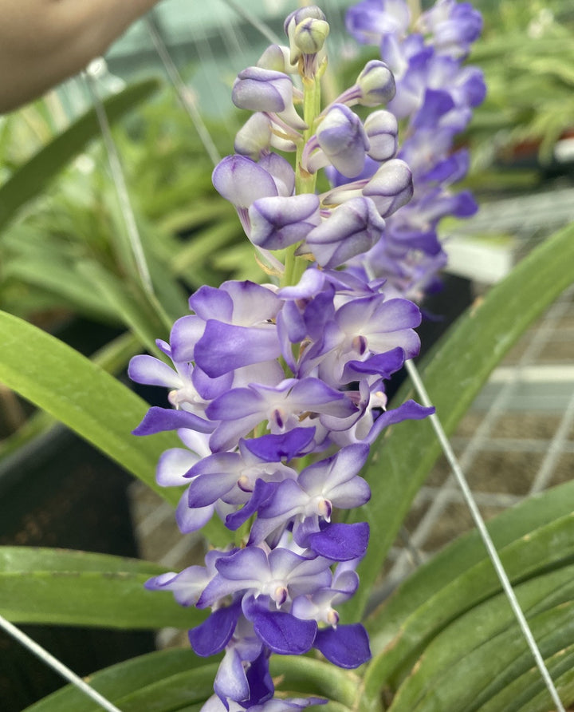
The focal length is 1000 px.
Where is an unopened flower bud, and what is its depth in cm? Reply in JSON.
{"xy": [266, 94], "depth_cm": 26.5}
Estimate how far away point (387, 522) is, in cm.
36.4
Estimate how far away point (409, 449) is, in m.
0.374
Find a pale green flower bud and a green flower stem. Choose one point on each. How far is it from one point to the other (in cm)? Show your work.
Pale green flower bud: at (375, 84), depth ~ 26.6 cm
Green flower stem: at (301, 173), depth ~ 27.1 cm
Gap in the image plane ~ 3.0 cm
Depth gap = 27.1 - 26.6 = 0.5 cm
Total distance = sqrt(gap in the image plane**2 + depth gap**2) = sqrt(3.0**2 + 0.5**2) = 3.0 cm
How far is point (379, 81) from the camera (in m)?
0.265
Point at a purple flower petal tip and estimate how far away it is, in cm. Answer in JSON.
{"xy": [344, 645], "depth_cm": 28.5}
